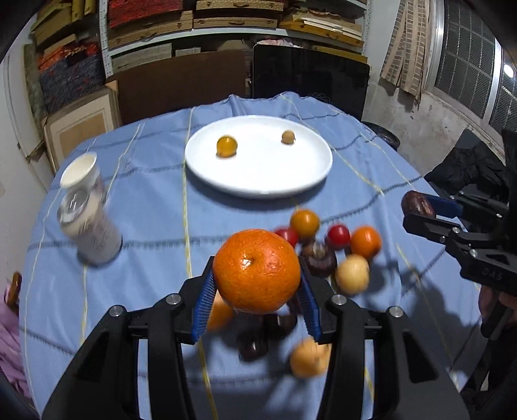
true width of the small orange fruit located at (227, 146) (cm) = 3.6
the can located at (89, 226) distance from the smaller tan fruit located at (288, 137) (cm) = 36.7
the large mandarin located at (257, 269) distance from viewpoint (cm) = 8.9
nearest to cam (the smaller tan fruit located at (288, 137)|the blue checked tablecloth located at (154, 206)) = blue checked tablecloth
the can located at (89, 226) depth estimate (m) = 0.162
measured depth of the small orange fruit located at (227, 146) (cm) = 32.8
